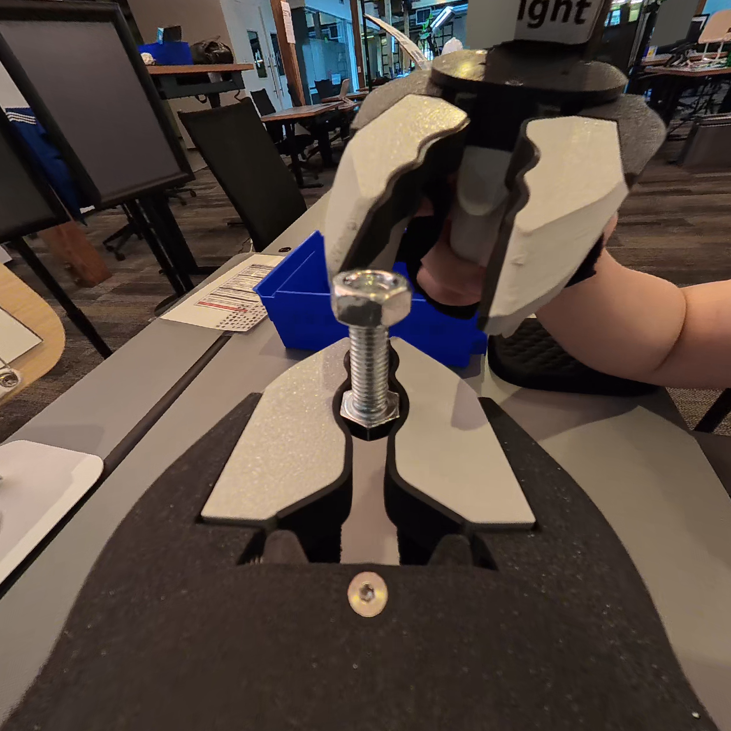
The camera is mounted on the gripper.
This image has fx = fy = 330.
* **shallower of the blue bin at (302, 313) and the grey table at (597, 458):** the grey table
* **the thin hex nut at (369, 411) depth (from camera):** 88 millimeters
* **the silver bolt at (369, 364) distance from lens:** 82 millimeters
* **sensor-to-printed sheet at (233, 304) distance:** 613 millimeters
* **spatial distance the grey table at (597, 458) to the silver bolt at (369, 364):** 331 millimeters
* **z offset pixel (17, 105) from pixel (727, 217):** 1209 millimeters
